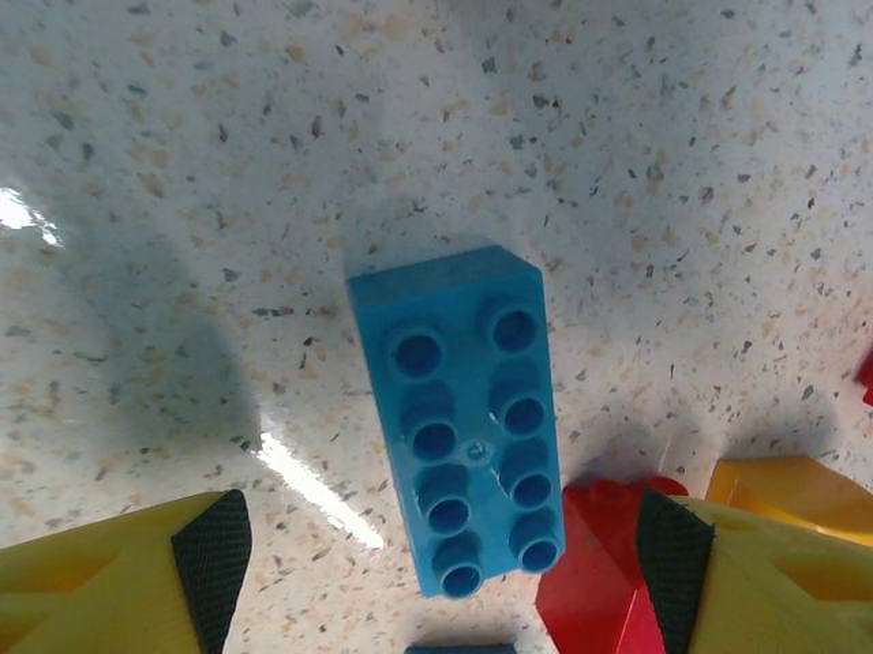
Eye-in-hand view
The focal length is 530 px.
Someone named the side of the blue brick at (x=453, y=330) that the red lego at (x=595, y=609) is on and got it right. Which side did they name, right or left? Right
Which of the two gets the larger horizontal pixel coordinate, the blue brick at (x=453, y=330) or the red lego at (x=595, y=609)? The red lego
